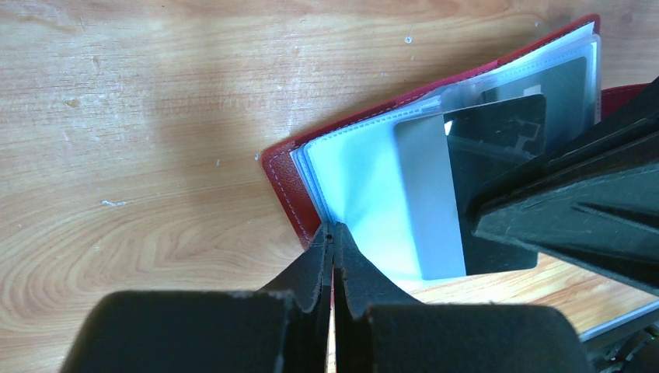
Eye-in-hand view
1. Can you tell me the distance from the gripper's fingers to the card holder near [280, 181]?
Approx. 3.3 centimeters.
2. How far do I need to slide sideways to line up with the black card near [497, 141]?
Right by 6.6 centimeters.
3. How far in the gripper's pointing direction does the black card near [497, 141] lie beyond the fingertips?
Approx. 1.8 centimeters.
